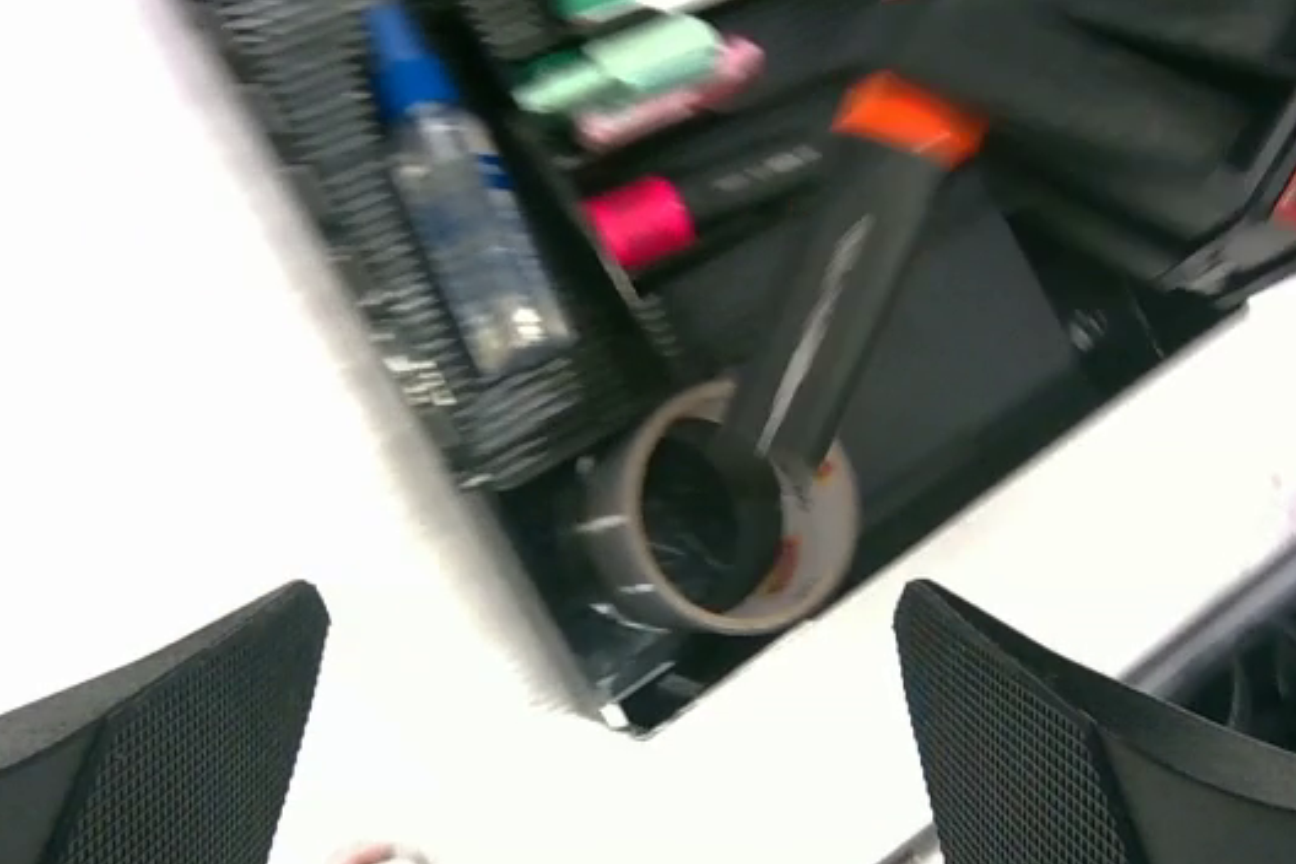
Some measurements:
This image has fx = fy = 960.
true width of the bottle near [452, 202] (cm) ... 3.6
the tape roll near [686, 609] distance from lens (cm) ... 30.4
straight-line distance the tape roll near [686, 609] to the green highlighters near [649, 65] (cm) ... 19.4
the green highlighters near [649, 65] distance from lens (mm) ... 341
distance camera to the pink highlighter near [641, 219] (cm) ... 34.3
